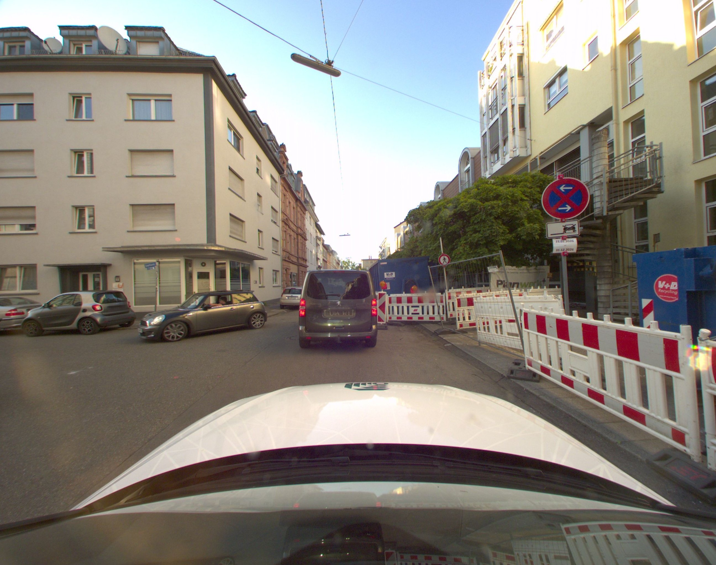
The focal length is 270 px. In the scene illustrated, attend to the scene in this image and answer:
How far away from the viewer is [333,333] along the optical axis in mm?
5912

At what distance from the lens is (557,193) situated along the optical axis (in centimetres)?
391

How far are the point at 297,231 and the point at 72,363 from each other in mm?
28532

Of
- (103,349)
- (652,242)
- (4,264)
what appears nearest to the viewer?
(103,349)

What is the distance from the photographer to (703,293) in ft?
9.66

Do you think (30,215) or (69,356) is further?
(30,215)

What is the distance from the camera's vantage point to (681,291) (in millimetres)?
3045

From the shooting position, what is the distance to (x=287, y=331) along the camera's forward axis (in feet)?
28.5

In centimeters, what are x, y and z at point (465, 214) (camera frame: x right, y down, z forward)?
(365, -233, 957)

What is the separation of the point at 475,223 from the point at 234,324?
29.9 feet

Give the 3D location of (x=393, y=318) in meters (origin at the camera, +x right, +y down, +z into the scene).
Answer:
(1.16, 1.38, 10.09)

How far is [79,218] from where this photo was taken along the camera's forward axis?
13.5 meters

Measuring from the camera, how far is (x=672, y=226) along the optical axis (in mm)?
8172

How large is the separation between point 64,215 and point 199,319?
1180cm

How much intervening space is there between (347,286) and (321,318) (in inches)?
34.9

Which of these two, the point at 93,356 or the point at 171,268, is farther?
the point at 171,268

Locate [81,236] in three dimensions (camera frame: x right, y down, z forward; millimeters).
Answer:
(-13785, -2131, 13133)

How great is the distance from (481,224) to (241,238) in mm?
14466

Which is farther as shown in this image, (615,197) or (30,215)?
(30,215)

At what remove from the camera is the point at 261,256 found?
17340mm

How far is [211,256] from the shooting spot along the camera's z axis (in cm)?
1427

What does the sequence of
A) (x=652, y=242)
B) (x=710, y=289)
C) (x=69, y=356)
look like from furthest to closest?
(x=652, y=242) → (x=69, y=356) → (x=710, y=289)

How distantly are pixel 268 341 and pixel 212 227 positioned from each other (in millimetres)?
9025
